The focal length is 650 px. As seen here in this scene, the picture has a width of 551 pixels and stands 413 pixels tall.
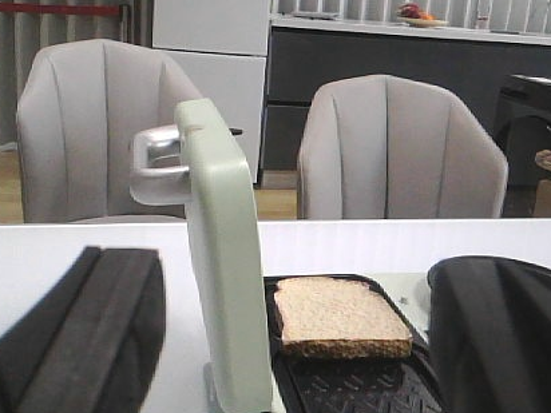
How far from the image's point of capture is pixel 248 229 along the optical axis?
14.46 inches

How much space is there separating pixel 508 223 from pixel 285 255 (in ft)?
1.341

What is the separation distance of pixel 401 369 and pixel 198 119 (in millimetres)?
253

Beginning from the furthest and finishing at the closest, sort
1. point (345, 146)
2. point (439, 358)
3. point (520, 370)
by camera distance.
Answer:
point (345, 146) > point (439, 358) > point (520, 370)

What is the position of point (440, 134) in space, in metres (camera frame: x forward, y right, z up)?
(1.486, 0.380, 0.165)

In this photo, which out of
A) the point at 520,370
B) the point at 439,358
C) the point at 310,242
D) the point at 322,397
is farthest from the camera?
the point at 310,242

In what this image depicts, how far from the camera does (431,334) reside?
114 millimetres

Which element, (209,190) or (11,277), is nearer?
(209,190)

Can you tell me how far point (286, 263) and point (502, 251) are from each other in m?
0.323

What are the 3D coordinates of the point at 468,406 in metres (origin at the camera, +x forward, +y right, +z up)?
(0.091, 0.026, -0.027)

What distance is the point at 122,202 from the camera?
5.937 feet

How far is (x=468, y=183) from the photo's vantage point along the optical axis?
57.18 inches

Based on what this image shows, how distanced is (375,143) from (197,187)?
1.159 meters

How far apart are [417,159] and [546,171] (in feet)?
2.254

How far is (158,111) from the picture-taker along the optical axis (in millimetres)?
1753

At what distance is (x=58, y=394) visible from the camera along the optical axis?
80 millimetres

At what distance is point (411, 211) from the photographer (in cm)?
151.1

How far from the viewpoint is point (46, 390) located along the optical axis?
0.262 feet

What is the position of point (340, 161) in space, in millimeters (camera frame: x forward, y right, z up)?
(1455, 145, 101)

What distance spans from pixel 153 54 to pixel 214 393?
1365 millimetres

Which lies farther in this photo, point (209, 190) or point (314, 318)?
point (314, 318)

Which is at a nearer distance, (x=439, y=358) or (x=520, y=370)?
(x=520, y=370)

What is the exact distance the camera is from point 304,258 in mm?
864
